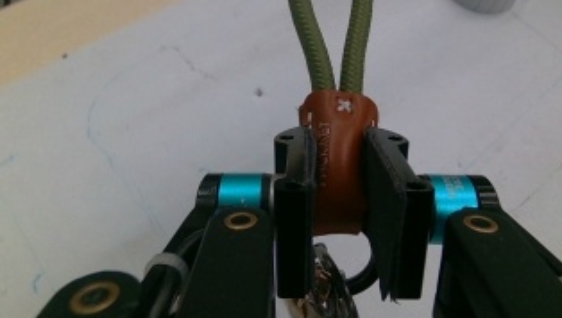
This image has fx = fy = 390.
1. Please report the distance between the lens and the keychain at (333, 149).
Its depth is about 4.0 inches.
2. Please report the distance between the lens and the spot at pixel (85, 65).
Its depth is about 9.5 inches.
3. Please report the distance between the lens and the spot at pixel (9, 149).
Its depth is about 8.6 inches.
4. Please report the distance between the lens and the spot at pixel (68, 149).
Its depth is about 8.7 inches.
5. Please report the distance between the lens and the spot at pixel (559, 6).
Its depth is about 11.0 inches.
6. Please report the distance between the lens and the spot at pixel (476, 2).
Its depth is about 10.5 inches.
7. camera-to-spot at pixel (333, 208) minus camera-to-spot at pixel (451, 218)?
About 1.0 inches further away.
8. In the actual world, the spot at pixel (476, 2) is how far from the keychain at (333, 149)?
Close to 9.3 inches.
